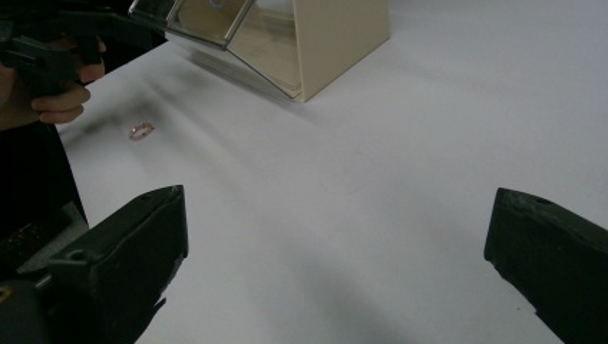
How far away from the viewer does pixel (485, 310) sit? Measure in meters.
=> approx. 0.137 meters
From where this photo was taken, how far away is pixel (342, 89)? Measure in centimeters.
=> approx. 28.3 centimeters
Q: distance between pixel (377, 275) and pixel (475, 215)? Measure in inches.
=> approx. 2.5 inches
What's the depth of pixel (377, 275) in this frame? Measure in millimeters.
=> approx. 161 millimeters
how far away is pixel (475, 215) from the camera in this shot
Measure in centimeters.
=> approx. 16.8 centimeters
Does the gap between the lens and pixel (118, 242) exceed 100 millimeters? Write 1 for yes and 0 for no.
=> 0
